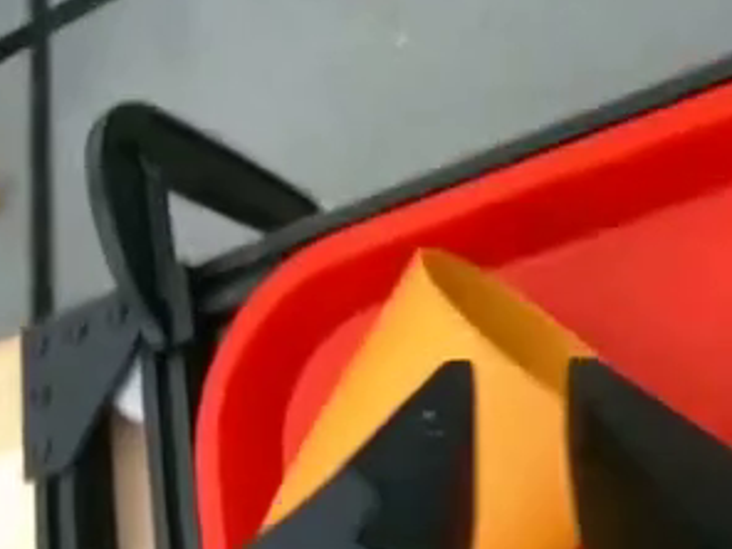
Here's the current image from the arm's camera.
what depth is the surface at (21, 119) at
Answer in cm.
178.4 centimeters
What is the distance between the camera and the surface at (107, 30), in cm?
171.3 centimeters
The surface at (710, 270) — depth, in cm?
21.2 centimeters
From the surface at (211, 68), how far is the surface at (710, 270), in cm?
142.7 centimeters
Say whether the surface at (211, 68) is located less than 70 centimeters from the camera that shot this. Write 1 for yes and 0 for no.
0
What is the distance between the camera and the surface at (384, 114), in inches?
51.5 inches
